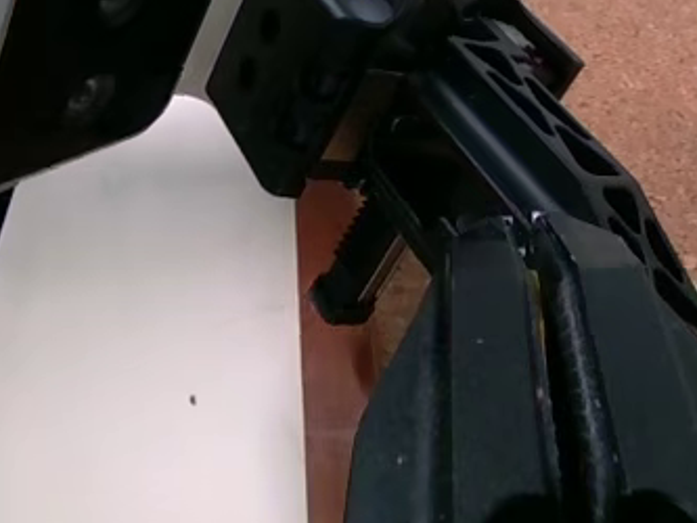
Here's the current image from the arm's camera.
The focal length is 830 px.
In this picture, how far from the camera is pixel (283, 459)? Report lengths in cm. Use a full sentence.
The estimated depth of pixel (283, 459) from the camera is 19.9 cm.
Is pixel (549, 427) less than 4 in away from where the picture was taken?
Yes.
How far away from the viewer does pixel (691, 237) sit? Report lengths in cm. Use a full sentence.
Along the camera's viewing axis, pixel (691, 237) is 19.3 cm out.
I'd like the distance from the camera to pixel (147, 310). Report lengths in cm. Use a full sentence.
From where the picture was taken, pixel (147, 310) is about 25.1 cm away.
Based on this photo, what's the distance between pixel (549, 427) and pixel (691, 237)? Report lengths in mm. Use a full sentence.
Pixel (549, 427) and pixel (691, 237) sit about 149 mm from each other.
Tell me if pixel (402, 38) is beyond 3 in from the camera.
Yes.
